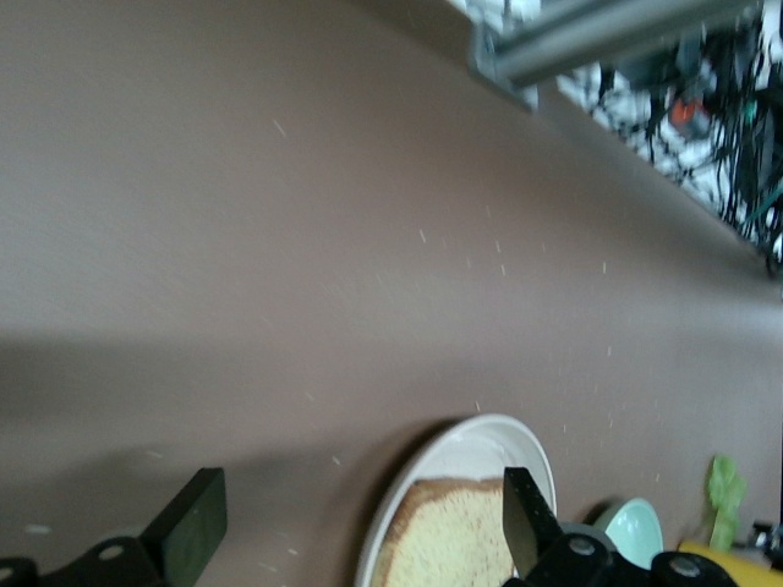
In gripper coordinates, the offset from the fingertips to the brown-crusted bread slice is 42 mm right, 108 mm down and 134 mm forward.
